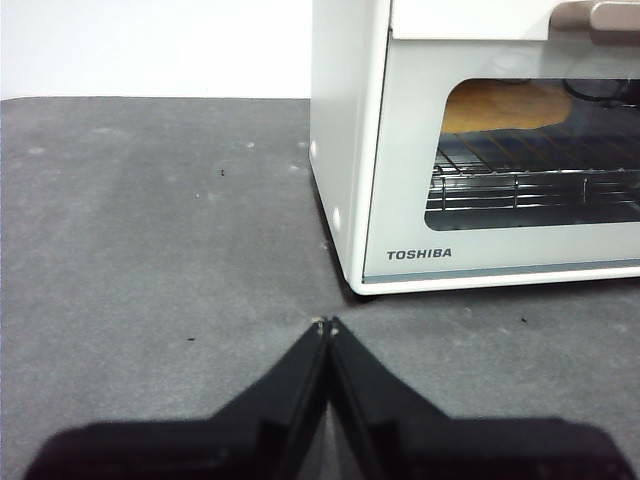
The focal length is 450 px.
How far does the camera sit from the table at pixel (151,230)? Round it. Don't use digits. Fifteen inches
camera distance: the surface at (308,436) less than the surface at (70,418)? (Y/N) Y
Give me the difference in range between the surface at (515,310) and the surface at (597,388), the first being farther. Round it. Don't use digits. Two inches
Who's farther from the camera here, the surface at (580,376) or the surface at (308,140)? The surface at (308,140)
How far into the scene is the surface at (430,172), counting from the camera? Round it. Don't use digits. Ten inches
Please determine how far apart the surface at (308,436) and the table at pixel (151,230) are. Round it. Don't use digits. Thirteen inches
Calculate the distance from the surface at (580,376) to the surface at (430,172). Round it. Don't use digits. Six inches
